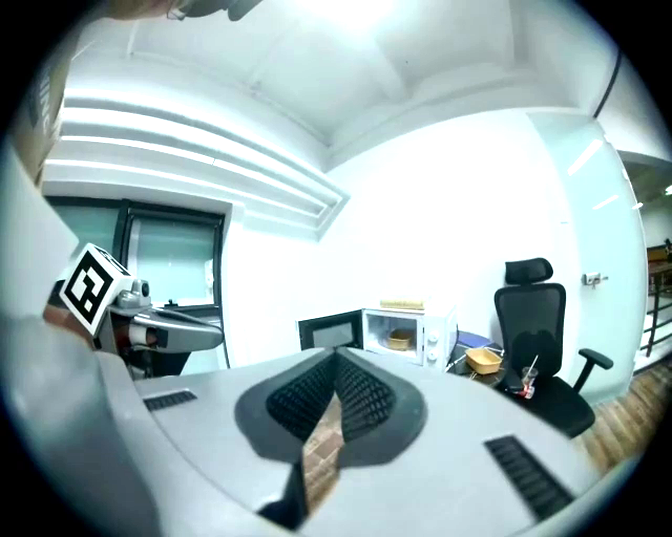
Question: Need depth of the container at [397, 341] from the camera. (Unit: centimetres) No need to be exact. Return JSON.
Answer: {"answer_cm": 70}

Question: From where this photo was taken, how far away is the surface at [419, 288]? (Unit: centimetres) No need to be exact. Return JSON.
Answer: {"answer_cm": 114}

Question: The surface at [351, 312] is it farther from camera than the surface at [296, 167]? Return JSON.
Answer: {"answer": false}

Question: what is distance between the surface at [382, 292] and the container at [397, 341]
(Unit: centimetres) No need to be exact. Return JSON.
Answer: {"answer_cm": 66}

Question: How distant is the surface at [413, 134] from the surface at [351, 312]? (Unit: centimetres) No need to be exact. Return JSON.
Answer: {"answer_cm": 168}

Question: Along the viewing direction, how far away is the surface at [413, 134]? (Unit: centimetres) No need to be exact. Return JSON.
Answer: {"answer_cm": 116}

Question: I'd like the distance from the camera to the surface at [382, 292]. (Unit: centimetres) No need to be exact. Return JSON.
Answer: {"answer_cm": 133}

